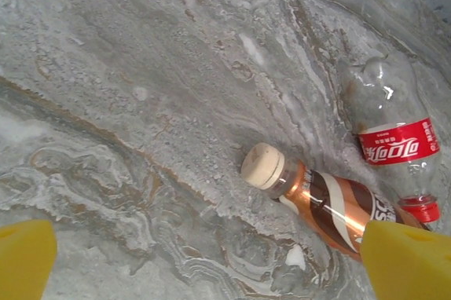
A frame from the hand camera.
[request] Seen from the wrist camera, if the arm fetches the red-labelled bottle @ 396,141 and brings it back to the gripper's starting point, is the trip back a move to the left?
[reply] yes
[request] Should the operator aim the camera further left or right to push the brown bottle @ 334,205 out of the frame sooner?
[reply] left
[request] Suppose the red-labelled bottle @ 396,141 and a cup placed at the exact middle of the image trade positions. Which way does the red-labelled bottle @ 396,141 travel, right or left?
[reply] left
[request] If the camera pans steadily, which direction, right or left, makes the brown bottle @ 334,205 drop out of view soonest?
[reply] left
